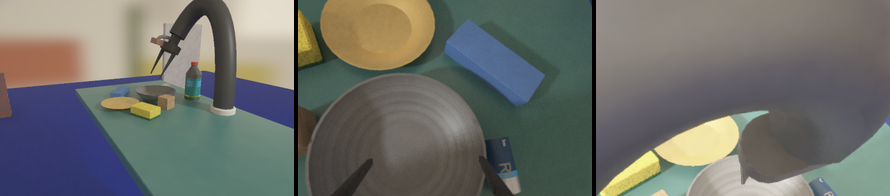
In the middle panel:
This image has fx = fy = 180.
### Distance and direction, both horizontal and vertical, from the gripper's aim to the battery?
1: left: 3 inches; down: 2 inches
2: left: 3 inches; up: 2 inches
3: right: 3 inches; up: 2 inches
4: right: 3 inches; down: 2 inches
4

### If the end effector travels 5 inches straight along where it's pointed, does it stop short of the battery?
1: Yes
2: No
2

